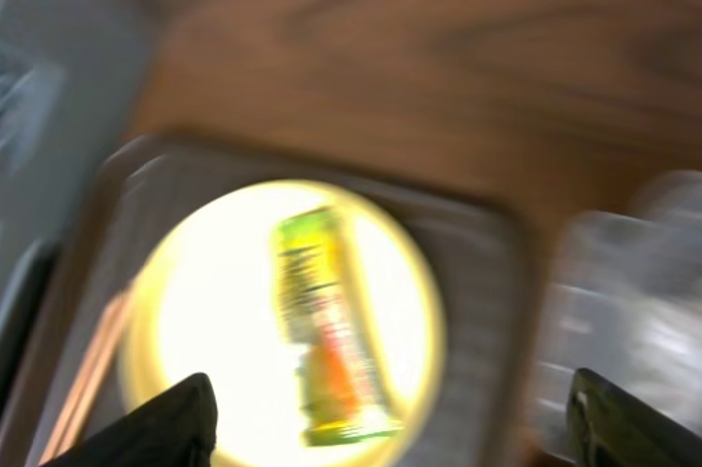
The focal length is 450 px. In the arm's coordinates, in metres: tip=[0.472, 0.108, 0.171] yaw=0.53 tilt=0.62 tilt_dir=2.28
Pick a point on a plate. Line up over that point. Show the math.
Plate: at (207, 318)
Spot straight below the gripper: (421, 360)
Gap right in the picture ~ -0.134 m
Gap up in the picture ~ 0.024 m
Picture right, in the arm's axes = (cos(yaw), sin(yaw)) = (cos(0.53), sin(0.53)) = (0.863, 0.506)
Picture up, in the arm's axes = (-sin(yaw), cos(yaw)) = (-0.506, 0.863)
Move = gap right * picture right + gap up * picture up = -0.134 * (0.863, 0.506) + 0.024 * (-0.506, 0.863) = (-0.128, -0.047) m
Goal = tip + move = (0.472, 0.108) + (-0.128, -0.047) = (0.344, 0.061) m
Distance to move = sqrt((-0.128)**2 + (-0.047)**2) = 0.136 m
Lined up already (within 0.02 m)? 0.136 >= 0.02, so no
